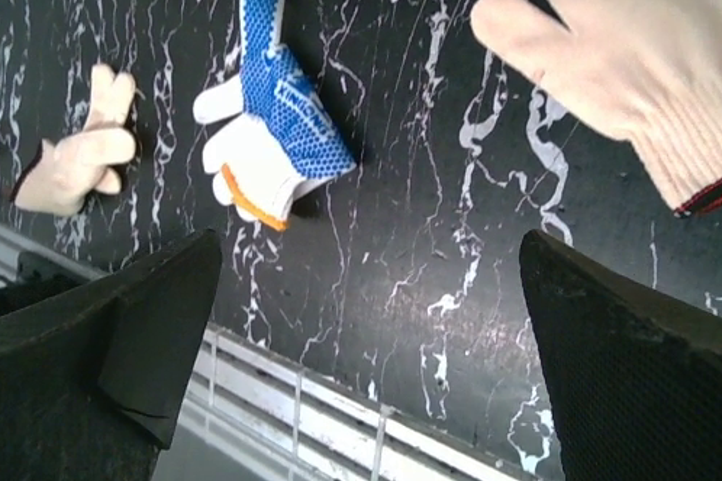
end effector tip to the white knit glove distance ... 0.196 m.
